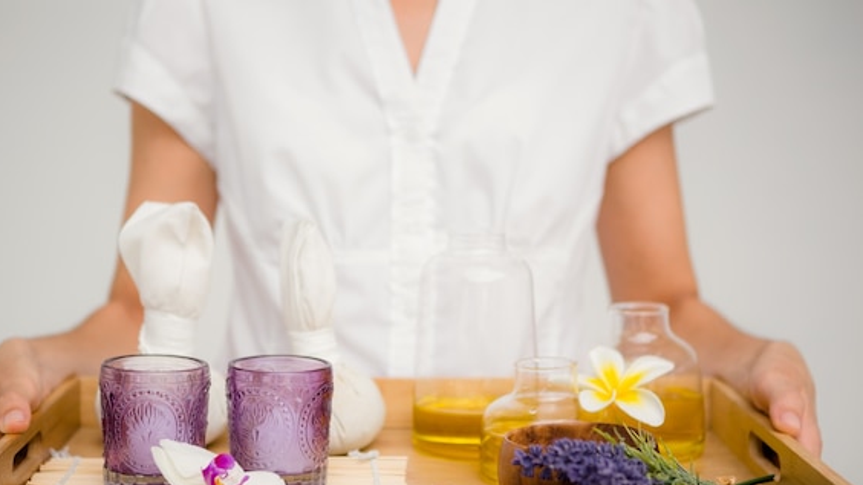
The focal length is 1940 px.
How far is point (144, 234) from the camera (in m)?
1.004
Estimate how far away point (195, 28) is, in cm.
132.3
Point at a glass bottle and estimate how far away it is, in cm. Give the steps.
Pixel: (468, 338)
Edge pixels: (442, 455), (491, 234)
Span in the image = sqrt((491 - 442)^2 + (455 - 234)^2) = 226 px
True span ≈ 13.1 cm
Depth = focal length * true span / span in the image = 1940 * 13.1 / 226 = 112.5 cm
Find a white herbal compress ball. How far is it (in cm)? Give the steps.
Pixel: (172, 285)
Edge pixels: (153, 202), (208, 441)
Span in the image = sqrt((208 - 153)^2 + (441 - 202)^2) = 245 px
True span ≈ 12.8 cm
Depth = focal length * true span / span in the image = 1940 * 12.8 / 245 = 101.4 cm
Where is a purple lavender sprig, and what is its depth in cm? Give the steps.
Pixel: (586, 465)
Edge pixels: (514, 455), (652, 481)
Span in the image = sqrt((652 - 514)^2 + (481 - 455)^2) = 140 px
True span ≈ 6.5 cm
Depth = focal length * true span / span in the image = 1940 * 6.5 / 140 = 90.1 cm
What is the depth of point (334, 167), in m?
1.288
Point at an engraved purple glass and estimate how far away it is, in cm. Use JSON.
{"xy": [149, 415], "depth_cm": 94.2}
